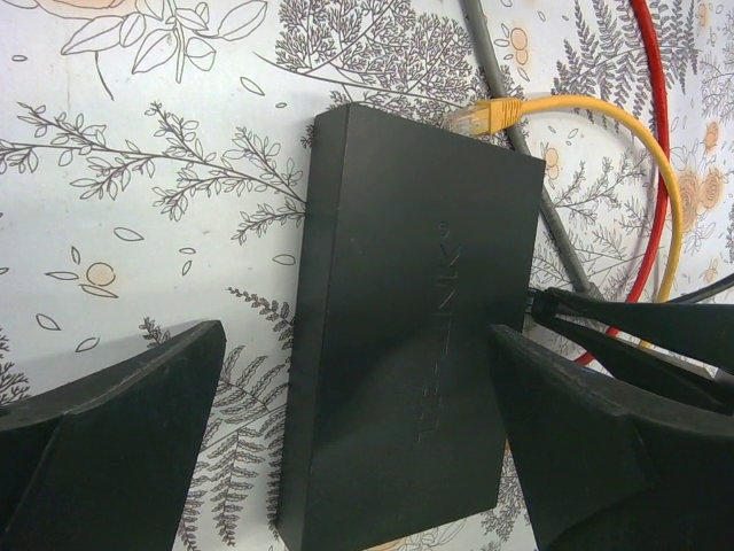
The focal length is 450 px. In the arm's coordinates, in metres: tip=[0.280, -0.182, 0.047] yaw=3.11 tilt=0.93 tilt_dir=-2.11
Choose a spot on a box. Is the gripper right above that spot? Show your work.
Box: pixel (413, 333)
Going straight down, the gripper lands at: (348, 332)
Gap right in the image ≈ 0.027 m
Gap up in the image ≈ -0.004 m
Image right, in the arm's axes = (cos(yaw), sin(yaw)) = (cos(3.11), sin(3.11)) = (-1.000, 0.032)
Image up, in the arm's axes = (-sin(yaw), cos(yaw)) = (-0.032, -1.000)
Move = gap right × image right + gap up × image up = 0.027 × (-1.000, 0.032) + (-0.004) × (-0.032, -1.000) = (-0.027, 0.005) m
New position = tip + move = (0.280, -0.182) + (-0.027, 0.005) = (0.253, -0.177) m
Length of the move = √((-0.027)² + 0.005²) = 0.027 m
Lined up (within 0.02 m)? 0.027 ≥ 0.02, so no
